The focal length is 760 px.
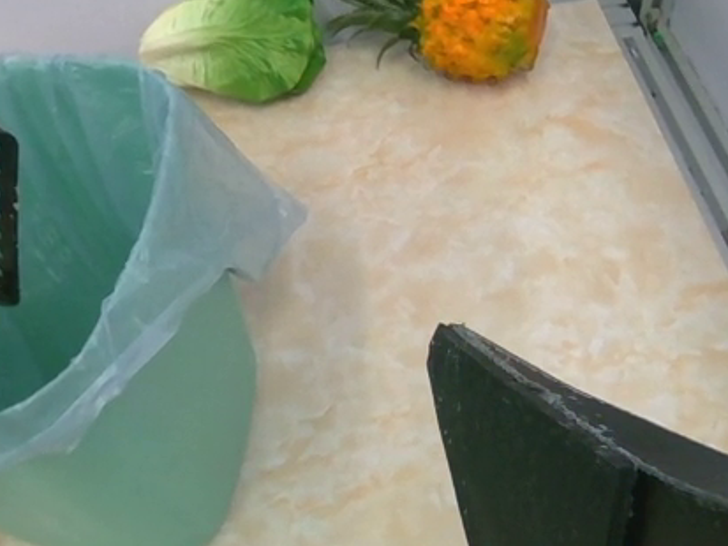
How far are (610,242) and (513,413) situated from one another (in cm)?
51.2

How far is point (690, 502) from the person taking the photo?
2.98 inches

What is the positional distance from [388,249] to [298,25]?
0.772 feet

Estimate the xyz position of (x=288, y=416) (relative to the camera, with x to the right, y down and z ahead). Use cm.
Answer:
(-5.5, 10.0, 53.9)

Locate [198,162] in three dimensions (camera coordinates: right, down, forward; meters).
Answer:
(-0.076, -0.051, 0.343)

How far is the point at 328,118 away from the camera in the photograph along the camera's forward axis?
2.310ft

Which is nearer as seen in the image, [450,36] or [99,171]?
[99,171]

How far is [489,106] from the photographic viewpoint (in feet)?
2.269

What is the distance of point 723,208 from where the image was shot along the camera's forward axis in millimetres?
631

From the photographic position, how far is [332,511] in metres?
0.501

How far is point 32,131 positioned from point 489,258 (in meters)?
0.347

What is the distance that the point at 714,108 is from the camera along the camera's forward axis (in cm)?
71.1

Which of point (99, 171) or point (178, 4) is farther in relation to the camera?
point (178, 4)

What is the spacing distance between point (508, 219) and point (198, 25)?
1.072 ft

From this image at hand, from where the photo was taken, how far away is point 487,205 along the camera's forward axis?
62.8cm

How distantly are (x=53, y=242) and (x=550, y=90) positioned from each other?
0.450m

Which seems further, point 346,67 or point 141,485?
point 346,67

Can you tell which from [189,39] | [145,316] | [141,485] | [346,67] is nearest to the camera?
[145,316]

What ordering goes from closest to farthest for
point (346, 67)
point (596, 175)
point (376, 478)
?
point (376, 478) → point (596, 175) → point (346, 67)

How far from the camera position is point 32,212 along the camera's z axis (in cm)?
44.1

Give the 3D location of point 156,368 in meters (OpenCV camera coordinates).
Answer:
(-0.100, 0.046, 0.358)

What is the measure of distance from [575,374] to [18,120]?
389 millimetres

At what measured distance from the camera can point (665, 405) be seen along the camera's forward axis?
0.523 m
